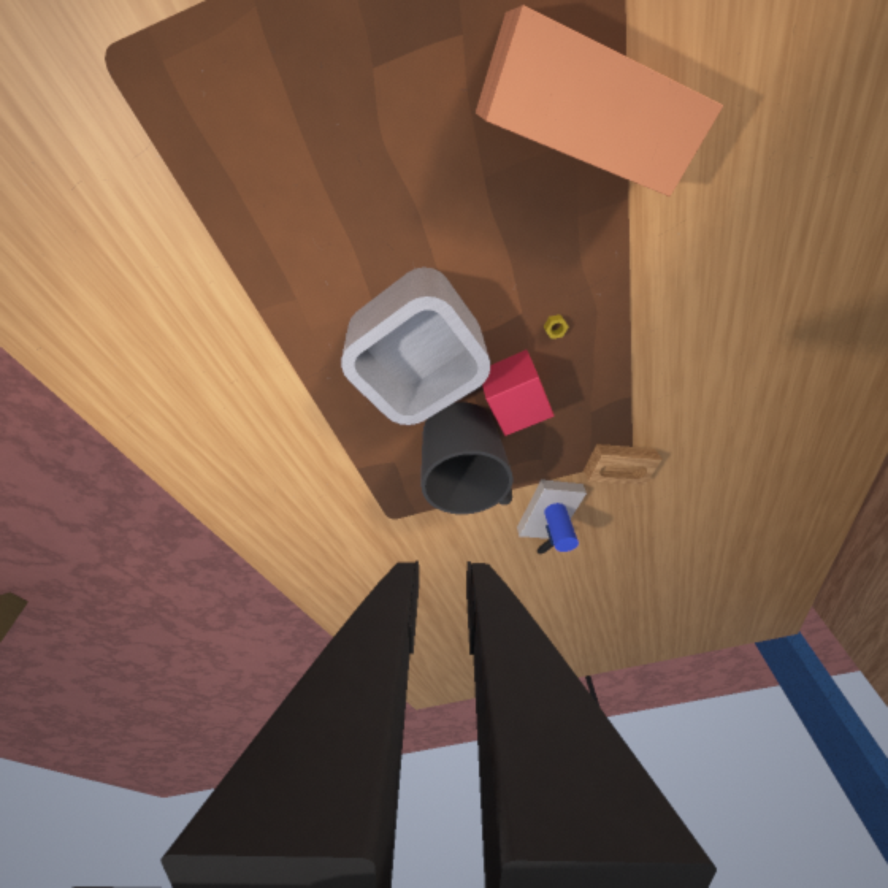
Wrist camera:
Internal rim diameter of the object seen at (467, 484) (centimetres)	7.2
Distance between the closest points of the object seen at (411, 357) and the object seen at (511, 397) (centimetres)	1.9
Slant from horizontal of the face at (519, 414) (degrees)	0
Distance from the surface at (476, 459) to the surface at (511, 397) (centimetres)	10.6
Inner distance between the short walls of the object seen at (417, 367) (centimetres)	7.5
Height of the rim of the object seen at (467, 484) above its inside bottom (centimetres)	6.9
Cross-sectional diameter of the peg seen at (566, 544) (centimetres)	2.5
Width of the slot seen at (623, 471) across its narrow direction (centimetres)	1.9
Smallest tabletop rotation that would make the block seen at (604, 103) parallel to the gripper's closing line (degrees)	18
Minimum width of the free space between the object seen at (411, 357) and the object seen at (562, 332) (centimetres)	5.2
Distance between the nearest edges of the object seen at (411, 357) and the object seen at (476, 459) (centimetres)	2.8
